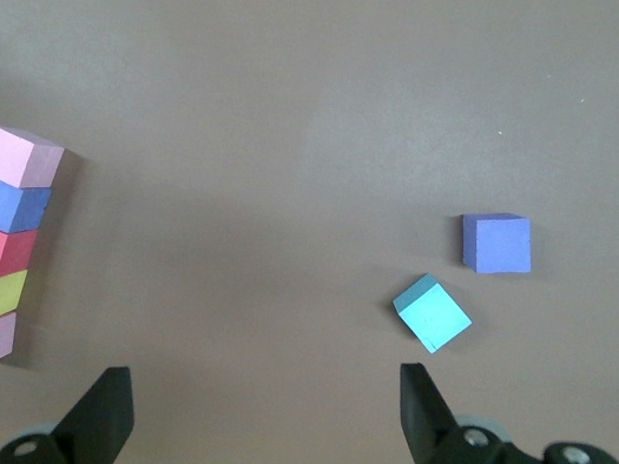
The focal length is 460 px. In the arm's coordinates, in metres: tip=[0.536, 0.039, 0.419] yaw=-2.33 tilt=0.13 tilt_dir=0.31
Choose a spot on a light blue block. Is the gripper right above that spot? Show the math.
Light blue block: at (427, 307)
Where the gripper would land: (324, 233)
Error right in the image ≈ 0.121 m
Error up in the image ≈ -0.080 m
Image right, in the arm's axes = (cos(yaw), sin(yaw)) = (cos(-2.33), sin(-2.33)) = (-0.688, -0.725)
Image up, in the arm's axes = (-sin(yaw), cos(yaw)) = (0.725, -0.688)
Move = error right * image right + error up * image up = 0.121 * (-0.688, -0.725) + (-0.080) * (0.725, -0.688) = (-0.141, -0.033) m
New position = tip + move = (0.536, 0.039) + (-0.141, -0.033) = (0.395, 0.006) m
Distance to move = sqrt((-0.141)^2 + (-0.033)^2) = 0.145 m
Lined up (within 0.02 m)? 0.145 >= 0.02, so no
